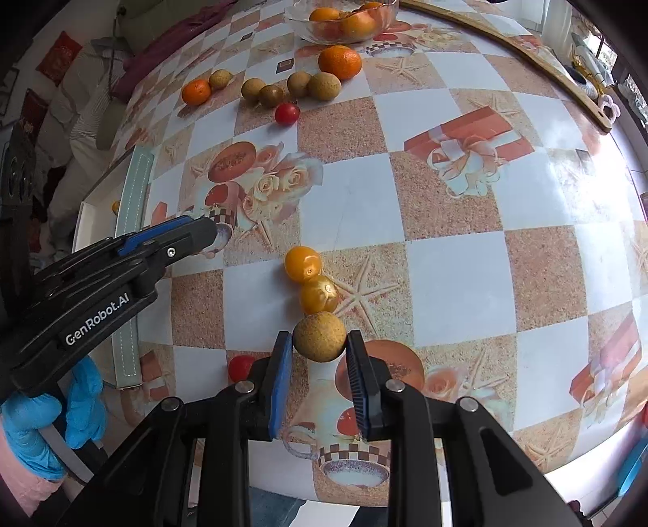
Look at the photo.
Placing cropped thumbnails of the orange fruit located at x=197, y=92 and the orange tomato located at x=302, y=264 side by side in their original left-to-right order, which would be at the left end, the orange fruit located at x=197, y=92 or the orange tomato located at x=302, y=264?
The orange fruit.
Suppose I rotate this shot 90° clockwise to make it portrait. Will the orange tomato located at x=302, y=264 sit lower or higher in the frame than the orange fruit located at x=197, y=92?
Lower.
